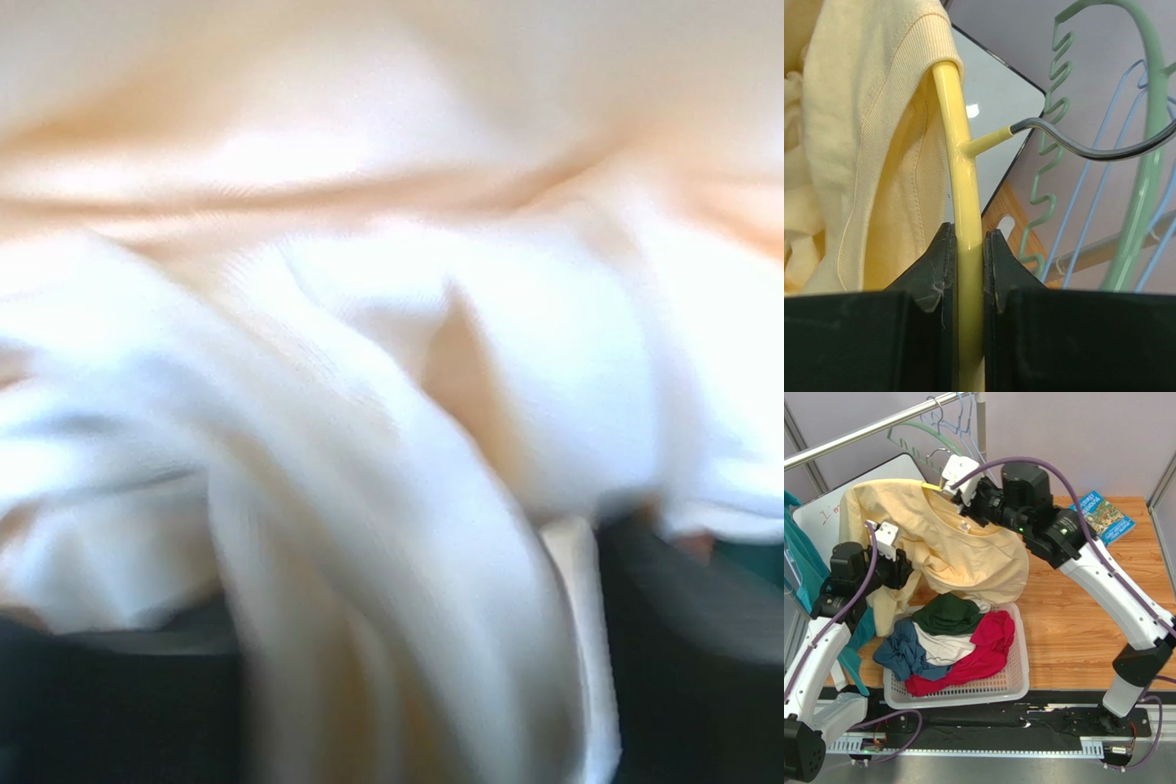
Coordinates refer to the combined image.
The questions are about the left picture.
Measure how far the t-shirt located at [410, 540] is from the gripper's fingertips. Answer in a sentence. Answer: Right now, the t-shirt located at [410, 540] is 0.050m from the gripper tips.
